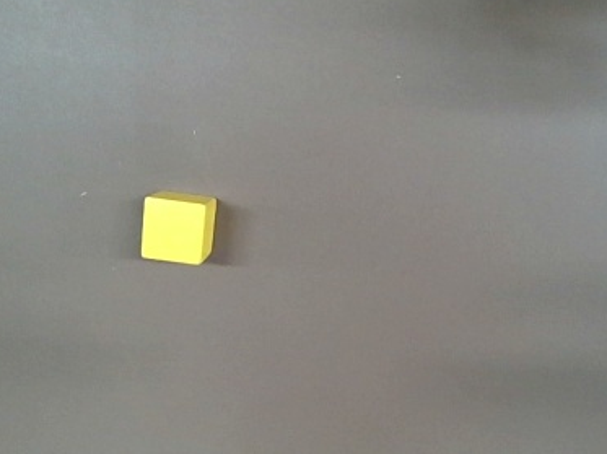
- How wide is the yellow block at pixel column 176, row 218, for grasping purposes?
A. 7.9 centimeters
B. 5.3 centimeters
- B
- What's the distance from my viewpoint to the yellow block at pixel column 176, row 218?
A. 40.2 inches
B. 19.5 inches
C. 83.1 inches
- B
